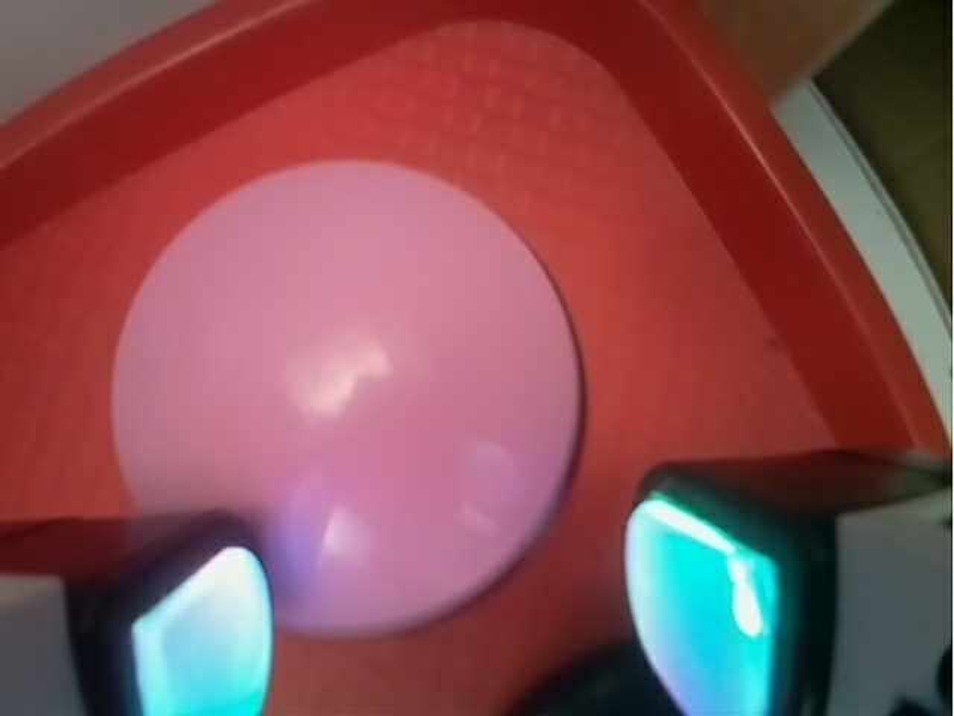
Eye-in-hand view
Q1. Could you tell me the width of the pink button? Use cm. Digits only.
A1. 7.1

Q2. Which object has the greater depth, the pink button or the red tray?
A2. red tray

